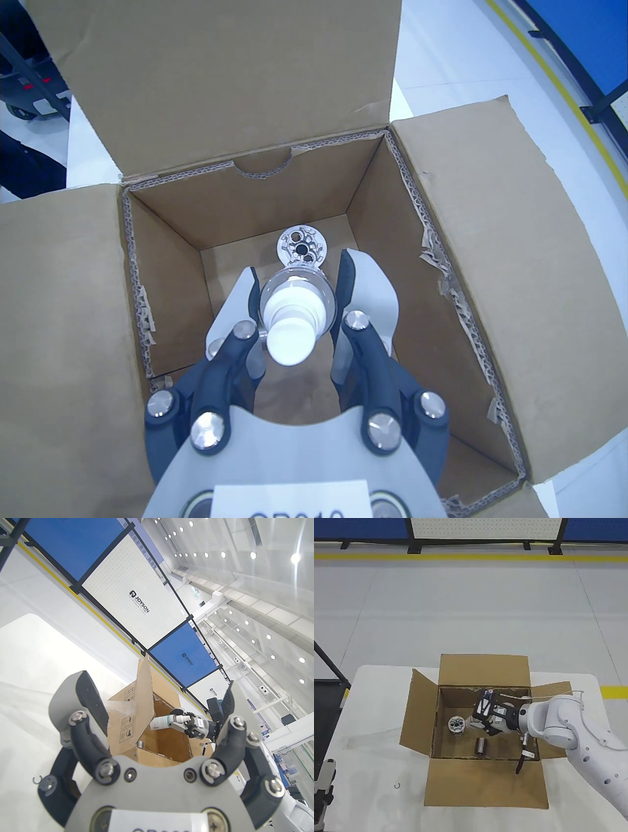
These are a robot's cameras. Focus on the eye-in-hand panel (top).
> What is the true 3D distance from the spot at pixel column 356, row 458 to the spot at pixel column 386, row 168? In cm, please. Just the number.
22.2
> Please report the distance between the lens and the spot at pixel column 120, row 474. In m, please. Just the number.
0.128
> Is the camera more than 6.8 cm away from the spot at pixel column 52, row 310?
yes
